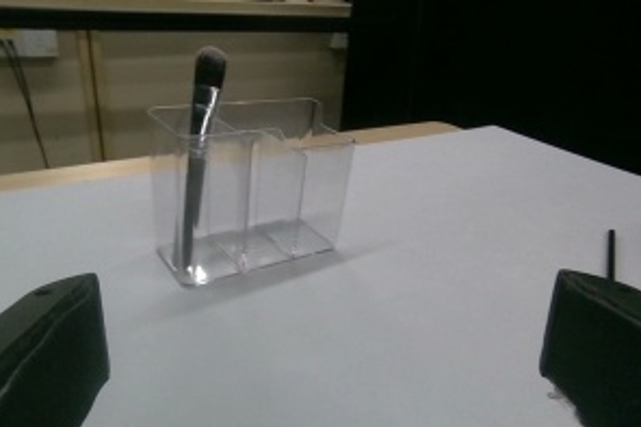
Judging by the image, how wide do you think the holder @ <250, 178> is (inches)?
5.1 in.
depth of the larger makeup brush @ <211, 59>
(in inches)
11.5 in.
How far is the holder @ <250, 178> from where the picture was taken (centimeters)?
28.4 cm.
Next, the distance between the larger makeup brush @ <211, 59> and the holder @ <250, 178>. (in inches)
3.2 in.
